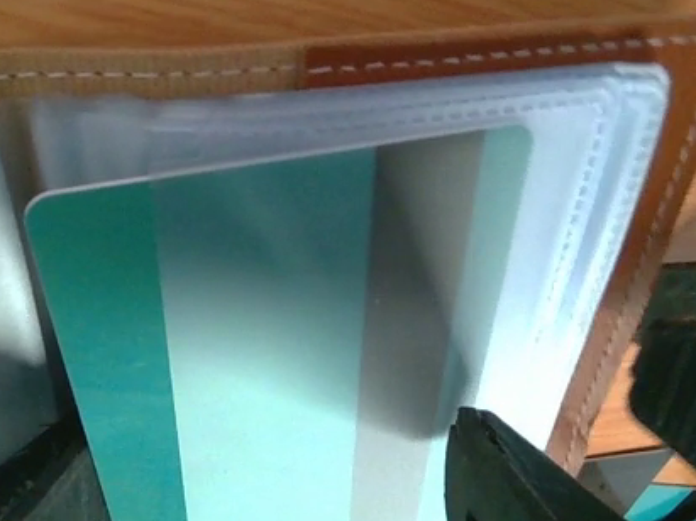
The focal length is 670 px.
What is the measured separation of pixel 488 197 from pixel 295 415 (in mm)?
39

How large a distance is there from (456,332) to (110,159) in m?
0.05

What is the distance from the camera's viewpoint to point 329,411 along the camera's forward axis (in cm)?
9.5

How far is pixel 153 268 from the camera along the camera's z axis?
72 millimetres

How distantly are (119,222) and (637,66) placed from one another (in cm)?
7.3

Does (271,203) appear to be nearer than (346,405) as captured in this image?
Yes

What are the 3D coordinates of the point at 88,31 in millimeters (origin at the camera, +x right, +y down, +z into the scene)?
(-26, -23, 64)

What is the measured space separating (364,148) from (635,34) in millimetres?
48

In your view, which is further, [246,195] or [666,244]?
[666,244]

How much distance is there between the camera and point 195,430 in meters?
0.09

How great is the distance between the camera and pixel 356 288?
0.08 meters

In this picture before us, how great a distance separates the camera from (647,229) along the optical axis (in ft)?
0.40

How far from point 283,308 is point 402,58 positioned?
34mm

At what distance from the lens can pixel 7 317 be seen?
0.246ft

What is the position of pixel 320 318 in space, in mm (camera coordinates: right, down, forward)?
(-4, 7, 85)

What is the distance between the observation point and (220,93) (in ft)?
0.24

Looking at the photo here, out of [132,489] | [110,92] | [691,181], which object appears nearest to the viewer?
[110,92]

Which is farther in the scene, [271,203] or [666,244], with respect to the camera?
[666,244]

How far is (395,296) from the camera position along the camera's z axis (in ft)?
0.29

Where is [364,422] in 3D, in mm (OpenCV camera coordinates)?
(2, 23, 98)

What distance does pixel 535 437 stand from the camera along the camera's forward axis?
4.91 inches

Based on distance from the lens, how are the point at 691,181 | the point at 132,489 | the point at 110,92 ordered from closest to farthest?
the point at 110,92 < the point at 132,489 < the point at 691,181

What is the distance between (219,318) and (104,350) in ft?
0.04
